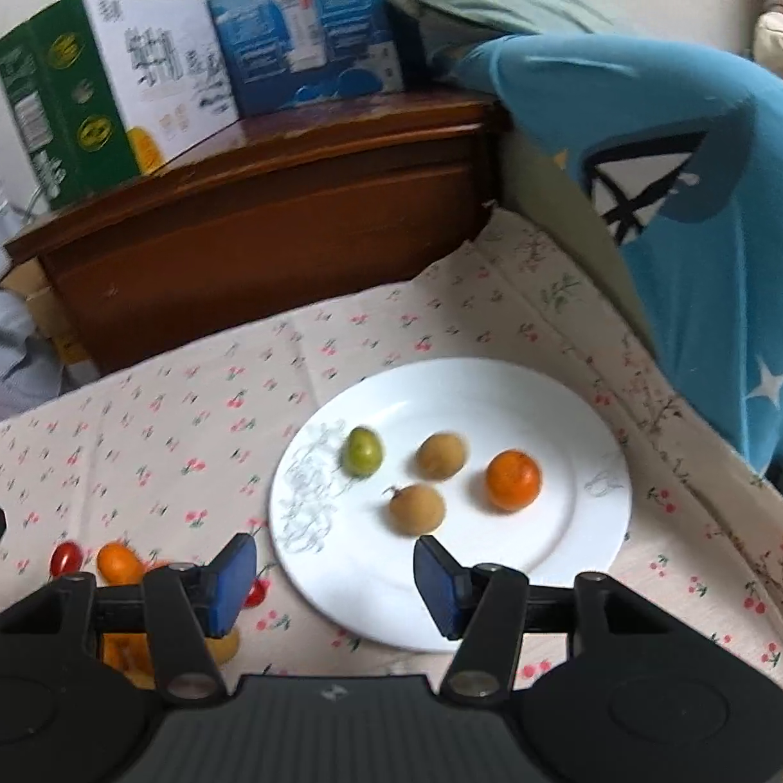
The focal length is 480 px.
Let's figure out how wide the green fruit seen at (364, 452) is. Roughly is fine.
Best guess: 3 cm.
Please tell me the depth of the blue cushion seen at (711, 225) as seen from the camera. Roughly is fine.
The blue cushion seen at (711, 225) sits about 13 cm away.
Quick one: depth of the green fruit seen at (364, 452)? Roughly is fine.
It's 27 cm away.
